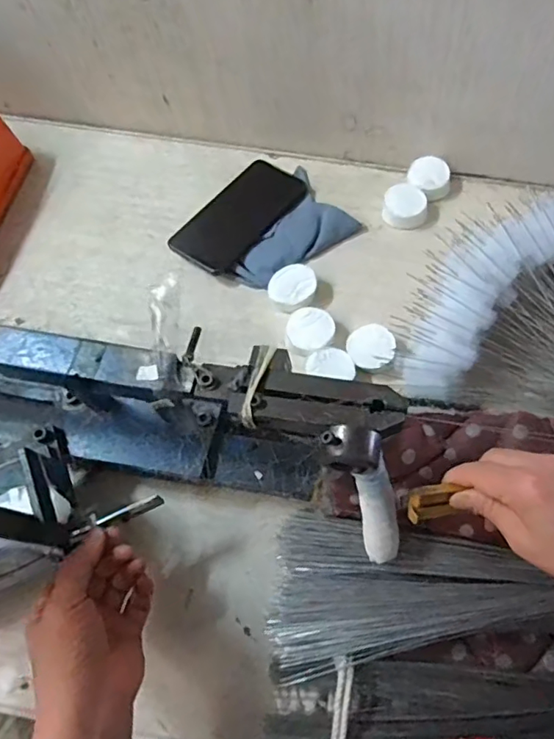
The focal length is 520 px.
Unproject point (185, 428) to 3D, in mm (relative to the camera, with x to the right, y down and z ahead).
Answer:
(-75, 50, 464)

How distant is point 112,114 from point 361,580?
2.013 ft

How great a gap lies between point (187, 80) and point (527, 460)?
544mm

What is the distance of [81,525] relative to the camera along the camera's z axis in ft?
1.42

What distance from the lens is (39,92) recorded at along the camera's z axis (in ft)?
2.25

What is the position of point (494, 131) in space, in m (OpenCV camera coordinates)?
(0.244, -0.267, 0.550)

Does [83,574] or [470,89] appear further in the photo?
[470,89]

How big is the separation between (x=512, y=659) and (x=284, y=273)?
1.338ft

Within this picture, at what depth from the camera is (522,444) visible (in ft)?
1.33

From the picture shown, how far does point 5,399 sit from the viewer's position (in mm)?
511

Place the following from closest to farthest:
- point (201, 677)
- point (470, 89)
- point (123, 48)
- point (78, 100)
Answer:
point (201, 677) → point (470, 89) → point (123, 48) → point (78, 100)

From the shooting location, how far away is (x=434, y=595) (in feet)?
1.32

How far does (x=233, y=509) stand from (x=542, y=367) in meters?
0.32

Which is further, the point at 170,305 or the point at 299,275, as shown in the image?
the point at 299,275

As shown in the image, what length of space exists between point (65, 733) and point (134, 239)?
46.4cm

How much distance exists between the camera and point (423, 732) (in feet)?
1.27

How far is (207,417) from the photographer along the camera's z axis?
46.5 cm

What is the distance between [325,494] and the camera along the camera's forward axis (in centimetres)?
43.2

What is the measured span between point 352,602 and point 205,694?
0.452ft

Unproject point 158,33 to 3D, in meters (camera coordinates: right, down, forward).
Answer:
(-0.120, -0.352, 0.564)

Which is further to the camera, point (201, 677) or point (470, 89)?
point (470, 89)

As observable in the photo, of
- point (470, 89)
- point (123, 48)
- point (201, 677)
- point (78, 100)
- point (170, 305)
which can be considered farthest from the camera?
point (78, 100)

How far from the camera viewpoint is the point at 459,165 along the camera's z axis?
60.4 cm
